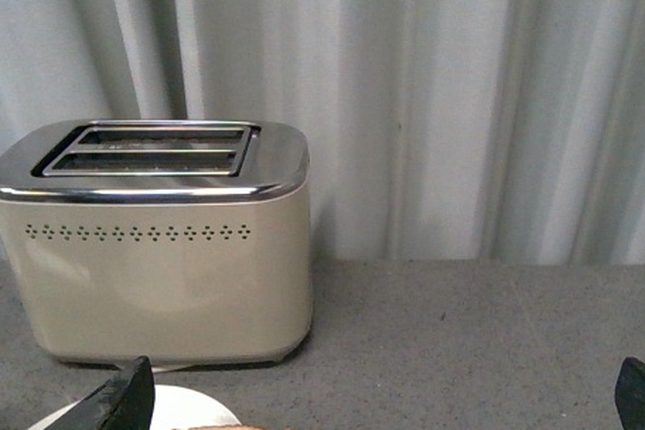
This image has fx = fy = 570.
Q1. Which border of the frame, right or left, lies furthest from the toaster?
A1. Right.

Q2. Should someone behind the camera, looking the same way, grab the toaster with their right or left hand to avoid reaching across their body?
A2. Left.

